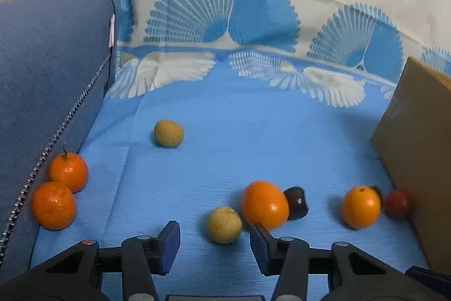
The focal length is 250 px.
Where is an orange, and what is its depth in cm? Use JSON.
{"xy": [265, 205], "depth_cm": 18.1}
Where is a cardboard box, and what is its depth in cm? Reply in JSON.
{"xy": [432, 139], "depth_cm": 19.2}
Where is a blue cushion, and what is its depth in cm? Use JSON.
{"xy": [27, 55], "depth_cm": 14.2}
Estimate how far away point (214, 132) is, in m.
0.275
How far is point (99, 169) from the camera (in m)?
0.224
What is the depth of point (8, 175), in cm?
13.1
